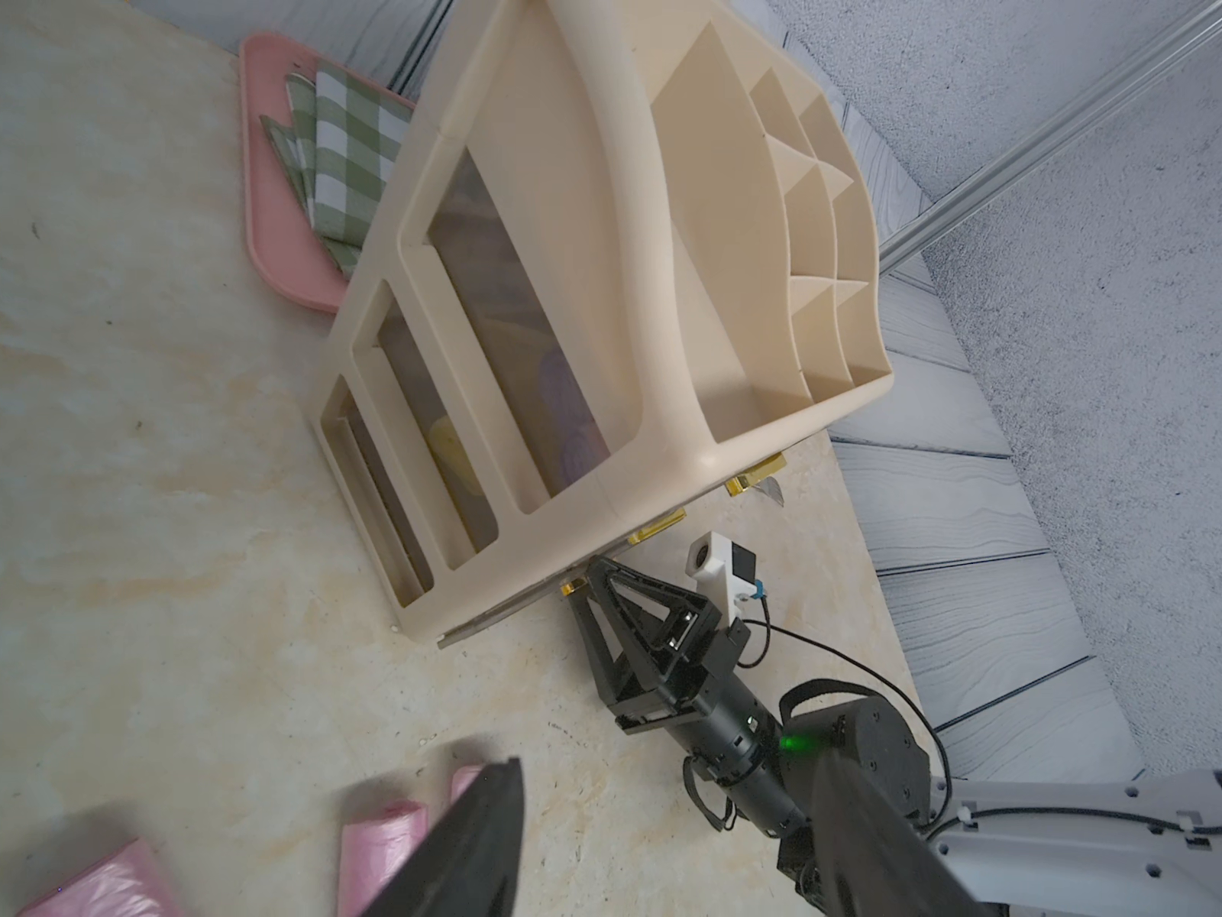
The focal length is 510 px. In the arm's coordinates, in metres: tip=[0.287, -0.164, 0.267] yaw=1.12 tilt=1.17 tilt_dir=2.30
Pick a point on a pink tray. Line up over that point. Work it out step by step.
Pink tray: pixel (264, 238)
Going straight down, the gripper lands at: (318, 805)
Offset right in the picture ≈ -0.122 m
Offset up in the picture ≈ 0.293 m
Picture right, in the arm's axes = (cos(yaw), sin(yaw)) = (cos(1.12), sin(1.12)) = (0.436, 0.900)
Picture up, in the arm's axes = (-sin(yaw), cos(yaw)) = (-0.900, 0.436)
Move = offset right · picture right + offset up · picture up = -0.122 · (0.436, 0.900) + 0.293 · (-0.900, 0.436) = (-0.317, 0.018) m
New position = tip + move = (0.287, -0.164) + (-0.317, 0.018) = (-0.030, -0.146) m
Distance to move = √((-0.317)² + 0.018²) = 0.318 m
Lined up to begin with (within 0.02 m)? 0.318 ≥ 0.02, so no
